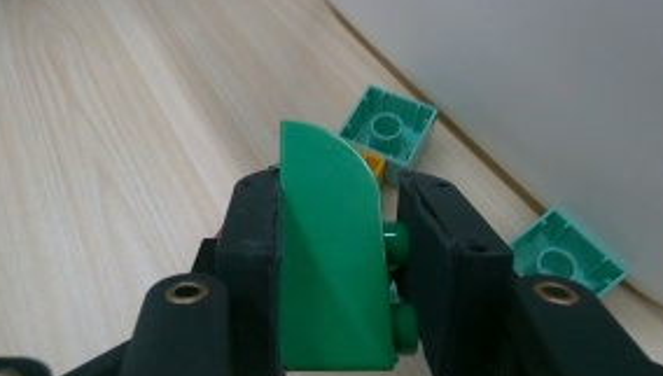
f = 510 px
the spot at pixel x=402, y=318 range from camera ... 0.091 m
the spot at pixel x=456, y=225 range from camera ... 0.083 m
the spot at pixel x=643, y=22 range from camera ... 0.121 m
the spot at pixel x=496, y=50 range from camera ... 0.171 m
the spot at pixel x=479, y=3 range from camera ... 0.164 m
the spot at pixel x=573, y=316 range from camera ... 0.067 m
